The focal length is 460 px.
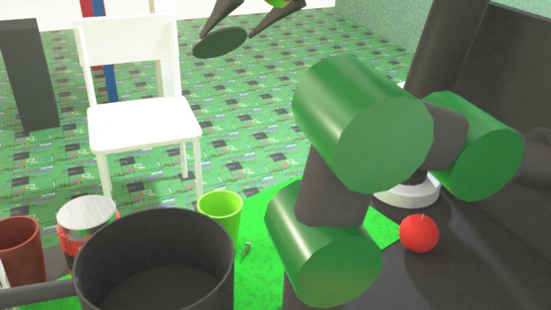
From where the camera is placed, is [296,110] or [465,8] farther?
[465,8]

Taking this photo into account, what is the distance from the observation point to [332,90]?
16.16 inches

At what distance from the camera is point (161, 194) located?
2.304 m

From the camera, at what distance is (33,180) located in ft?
7.793

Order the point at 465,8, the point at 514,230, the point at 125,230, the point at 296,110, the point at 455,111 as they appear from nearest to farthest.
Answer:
the point at 296,110
the point at 455,111
the point at 125,230
the point at 465,8
the point at 514,230

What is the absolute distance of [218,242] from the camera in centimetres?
66.4

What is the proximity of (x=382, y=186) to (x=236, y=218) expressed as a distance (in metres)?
0.343

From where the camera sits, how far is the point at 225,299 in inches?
22.88

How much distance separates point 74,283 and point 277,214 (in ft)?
0.850

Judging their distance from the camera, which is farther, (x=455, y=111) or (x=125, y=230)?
(x=125, y=230)

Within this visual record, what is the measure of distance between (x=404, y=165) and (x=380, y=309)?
0.337 metres

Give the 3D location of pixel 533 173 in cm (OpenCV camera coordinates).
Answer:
(31.4, 2.2, 56.4)

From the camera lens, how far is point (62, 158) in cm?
255.8

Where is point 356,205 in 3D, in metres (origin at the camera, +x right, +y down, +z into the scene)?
(0.079, 0.048, 0.447)

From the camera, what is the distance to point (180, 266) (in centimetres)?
72.8

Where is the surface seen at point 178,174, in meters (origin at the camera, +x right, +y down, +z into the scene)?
(-0.517, 0.106, 2.457)

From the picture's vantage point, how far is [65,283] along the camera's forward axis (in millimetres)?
547

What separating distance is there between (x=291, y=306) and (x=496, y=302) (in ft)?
1.167

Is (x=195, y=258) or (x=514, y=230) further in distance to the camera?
(x=514, y=230)

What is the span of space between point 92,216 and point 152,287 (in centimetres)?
13.7

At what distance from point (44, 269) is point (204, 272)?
23.1cm

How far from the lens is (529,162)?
55.8 centimetres

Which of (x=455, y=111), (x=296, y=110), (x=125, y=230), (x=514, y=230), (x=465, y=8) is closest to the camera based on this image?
(x=296, y=110)
